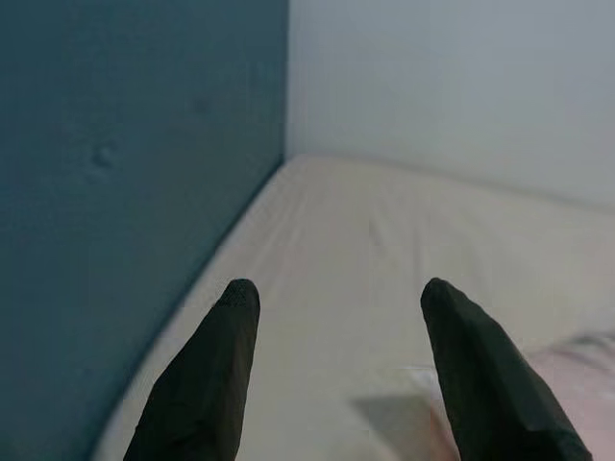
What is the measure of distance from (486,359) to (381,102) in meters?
0.928

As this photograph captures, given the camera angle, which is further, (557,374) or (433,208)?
(433,208)

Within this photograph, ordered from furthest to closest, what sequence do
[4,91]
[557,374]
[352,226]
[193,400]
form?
[352,226] > [557,374] > [4,91] > [193,400]

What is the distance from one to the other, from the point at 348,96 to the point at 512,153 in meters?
0.420

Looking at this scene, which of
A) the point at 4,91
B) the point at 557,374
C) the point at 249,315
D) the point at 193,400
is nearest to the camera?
the point at 193,400

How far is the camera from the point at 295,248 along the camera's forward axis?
752 millimetres

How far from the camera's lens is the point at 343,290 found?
2.209ft

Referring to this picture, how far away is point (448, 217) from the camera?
860mm

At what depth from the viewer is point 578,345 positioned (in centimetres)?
61.0

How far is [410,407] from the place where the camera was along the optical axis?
0.512 m

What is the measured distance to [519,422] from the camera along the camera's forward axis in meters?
0.062

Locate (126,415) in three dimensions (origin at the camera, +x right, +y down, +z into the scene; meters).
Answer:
(-0.234, 0.231, 0.491)

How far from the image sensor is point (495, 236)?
824 millimetres

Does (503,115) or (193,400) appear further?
(503,115)

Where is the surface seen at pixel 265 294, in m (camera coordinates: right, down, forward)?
(-0.076, 0.104, 0.656)

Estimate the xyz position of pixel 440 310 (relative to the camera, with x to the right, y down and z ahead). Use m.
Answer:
(0.031, 0.019, 0.095)

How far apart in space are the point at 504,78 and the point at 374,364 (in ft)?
2.278

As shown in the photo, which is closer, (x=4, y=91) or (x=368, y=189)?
(x=4, y=91)

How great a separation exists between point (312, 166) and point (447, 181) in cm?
33.8

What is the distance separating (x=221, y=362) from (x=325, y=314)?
56.9 cm

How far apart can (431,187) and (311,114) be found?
347 mm

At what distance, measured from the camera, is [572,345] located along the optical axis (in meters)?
0.607

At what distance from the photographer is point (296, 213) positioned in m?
0.836
